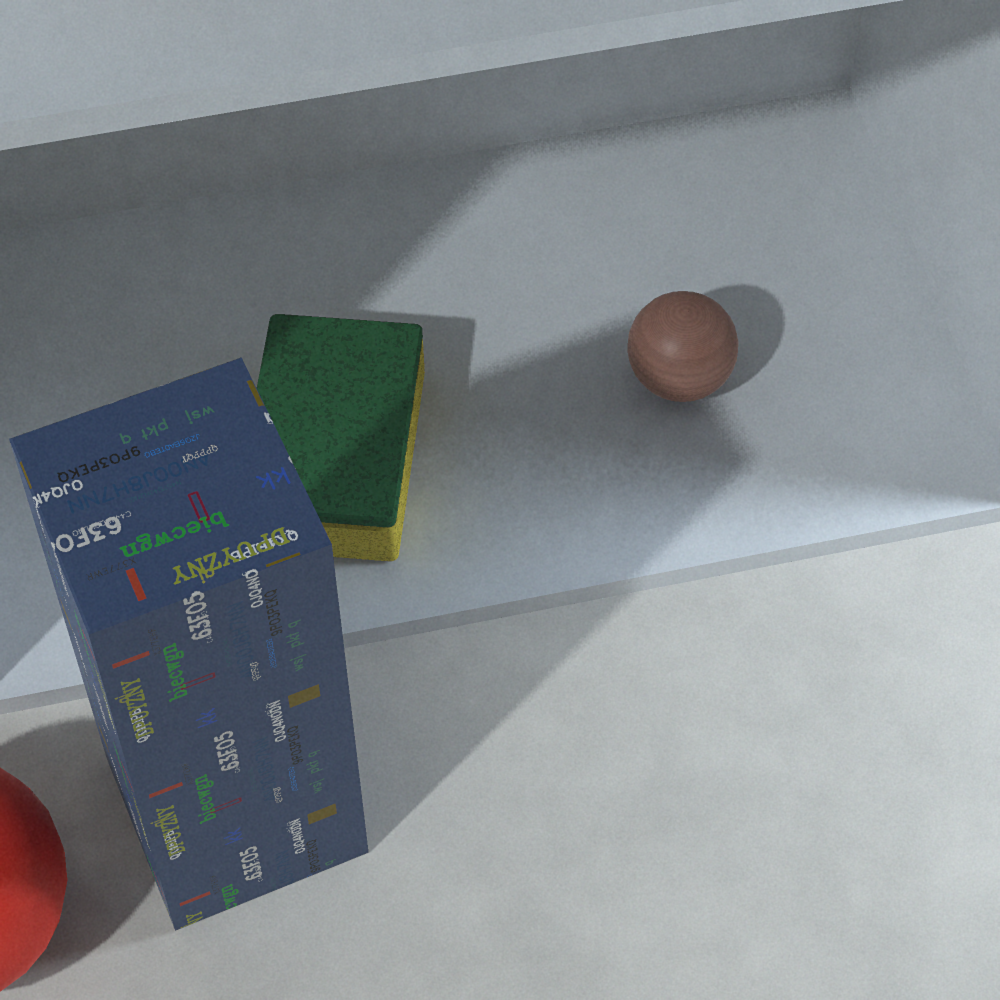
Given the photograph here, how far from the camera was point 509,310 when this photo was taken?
0.97m

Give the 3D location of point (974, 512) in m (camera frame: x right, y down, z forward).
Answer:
(0.180, 0.005, 0.914)

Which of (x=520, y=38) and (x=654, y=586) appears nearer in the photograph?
(x=520, y=38)

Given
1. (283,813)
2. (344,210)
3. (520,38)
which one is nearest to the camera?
(520,38)

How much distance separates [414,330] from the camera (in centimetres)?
92.6

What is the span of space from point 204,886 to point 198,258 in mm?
287

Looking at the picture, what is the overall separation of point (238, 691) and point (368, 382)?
21.7 cm

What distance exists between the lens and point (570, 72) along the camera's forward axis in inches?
38.98

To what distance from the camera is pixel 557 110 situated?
3.305ft

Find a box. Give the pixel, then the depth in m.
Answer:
[203, 635], 0.689 m

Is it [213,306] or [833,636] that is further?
[213,306]

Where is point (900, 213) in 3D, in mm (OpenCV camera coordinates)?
(166, -118, 996)

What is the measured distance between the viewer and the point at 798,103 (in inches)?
40.56

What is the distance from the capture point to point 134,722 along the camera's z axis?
711 mm

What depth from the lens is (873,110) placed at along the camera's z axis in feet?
3.31

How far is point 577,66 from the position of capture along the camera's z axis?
0.99m

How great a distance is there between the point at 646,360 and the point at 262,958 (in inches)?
10.52

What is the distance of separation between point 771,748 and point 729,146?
28.0 cm
